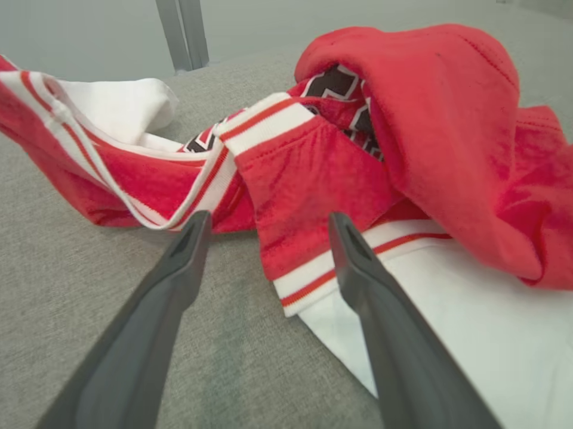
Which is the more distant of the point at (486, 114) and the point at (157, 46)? point at (157, 46)
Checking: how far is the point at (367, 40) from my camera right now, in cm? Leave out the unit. 16
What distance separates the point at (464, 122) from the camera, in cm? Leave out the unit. 14
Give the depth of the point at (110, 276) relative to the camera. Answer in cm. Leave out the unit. 15
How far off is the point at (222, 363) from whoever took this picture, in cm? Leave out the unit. 13
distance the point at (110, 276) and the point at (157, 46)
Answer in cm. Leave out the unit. 52
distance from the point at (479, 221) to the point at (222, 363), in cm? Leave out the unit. 13
